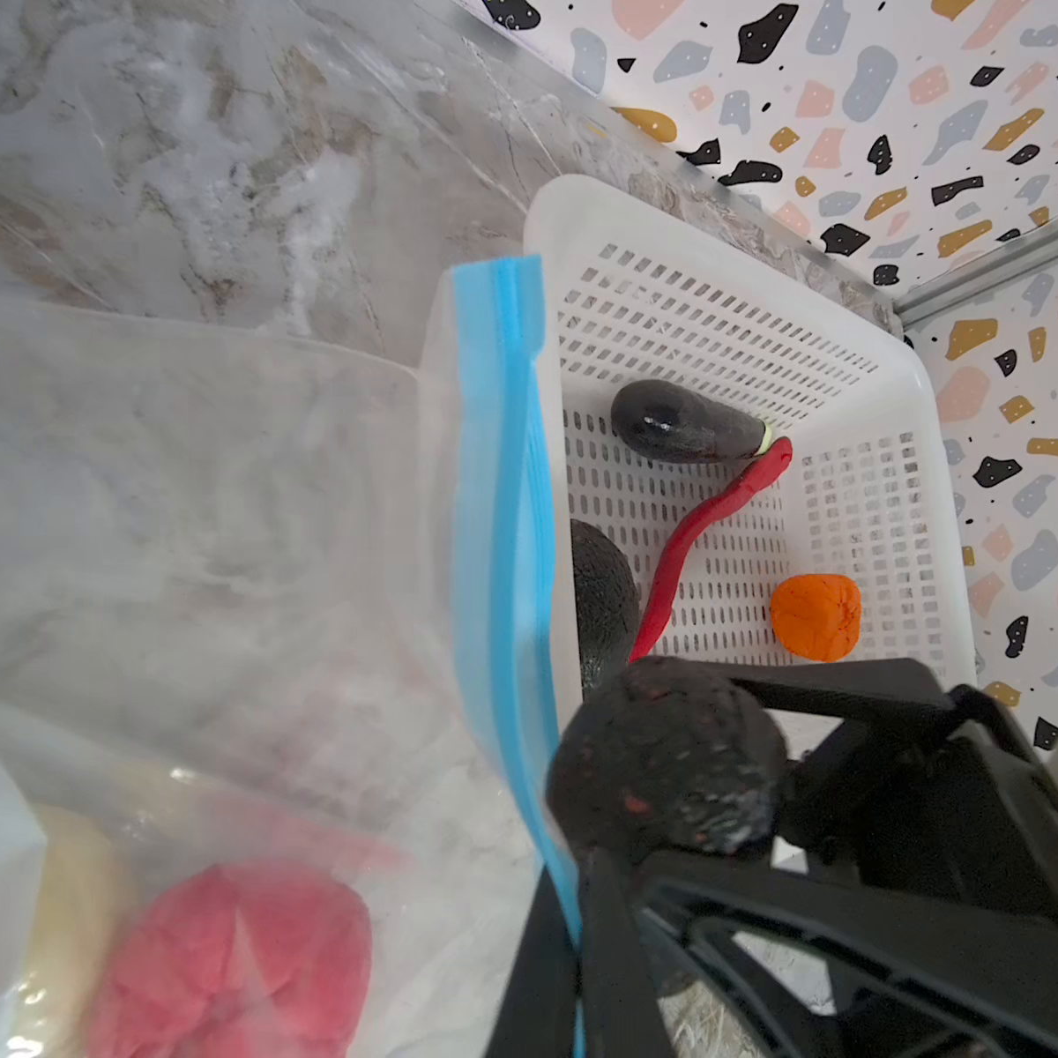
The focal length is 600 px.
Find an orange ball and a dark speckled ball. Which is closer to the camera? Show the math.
Orange ball: at (815, 615), depth ≈ 40.9 cm
Dark speckled ball: at (667, 761), depth ≈ 12.6 cm
Depths: 12.6 < 40.9
Answer: dark speckled ball
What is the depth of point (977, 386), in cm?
67.5
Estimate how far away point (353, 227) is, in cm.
28.8
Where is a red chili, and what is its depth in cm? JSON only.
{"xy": [668, 579], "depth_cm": 35.7}
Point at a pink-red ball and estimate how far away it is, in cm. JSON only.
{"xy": [235, 962], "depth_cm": 20.7}
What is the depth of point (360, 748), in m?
0.26
